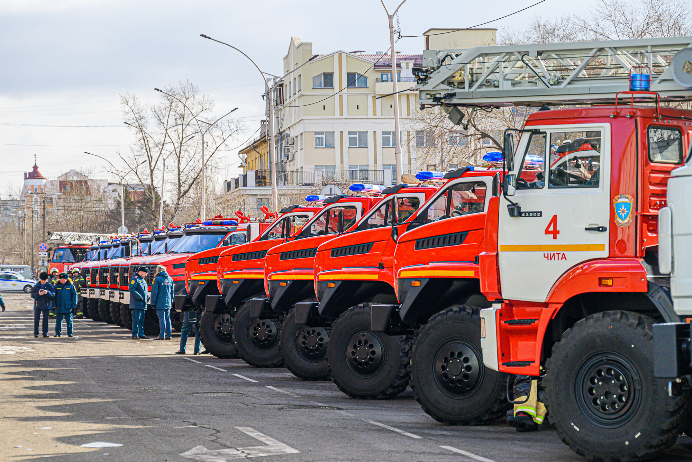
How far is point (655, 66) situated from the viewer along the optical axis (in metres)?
8.27

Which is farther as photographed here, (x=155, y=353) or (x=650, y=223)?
(x=155, y=353)

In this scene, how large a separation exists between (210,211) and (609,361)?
4868 cm

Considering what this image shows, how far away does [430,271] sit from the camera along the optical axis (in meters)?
10.1

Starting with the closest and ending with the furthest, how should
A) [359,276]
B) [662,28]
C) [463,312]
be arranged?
1. [463,312]
2. [359,276]
3. [662,28]

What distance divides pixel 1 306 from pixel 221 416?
20405mm

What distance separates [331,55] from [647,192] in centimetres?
5922

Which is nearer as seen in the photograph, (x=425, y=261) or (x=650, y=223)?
(x=650, y=223)

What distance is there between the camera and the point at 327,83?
66.4 m

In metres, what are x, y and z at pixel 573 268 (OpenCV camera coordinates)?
(2.08, 0.34, 7.91)

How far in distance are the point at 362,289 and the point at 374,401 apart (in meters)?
1.75

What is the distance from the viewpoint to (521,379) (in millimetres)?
8820

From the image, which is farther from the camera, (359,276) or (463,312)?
(359,276)

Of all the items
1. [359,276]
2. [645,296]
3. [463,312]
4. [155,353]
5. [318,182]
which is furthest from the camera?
[318,182]

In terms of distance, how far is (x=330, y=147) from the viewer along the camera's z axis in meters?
66.2

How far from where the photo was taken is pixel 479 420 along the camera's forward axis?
923cm

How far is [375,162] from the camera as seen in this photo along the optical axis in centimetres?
6700

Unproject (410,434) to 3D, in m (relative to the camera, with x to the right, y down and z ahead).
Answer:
(0.65, 2.07, 8.77)

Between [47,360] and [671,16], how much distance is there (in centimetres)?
1990

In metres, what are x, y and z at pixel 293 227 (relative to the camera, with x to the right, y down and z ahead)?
(-1.00, -0.07, 16.39)

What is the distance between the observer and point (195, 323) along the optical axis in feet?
61.0

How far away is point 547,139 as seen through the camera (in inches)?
322

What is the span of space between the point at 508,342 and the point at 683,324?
74.3 inches
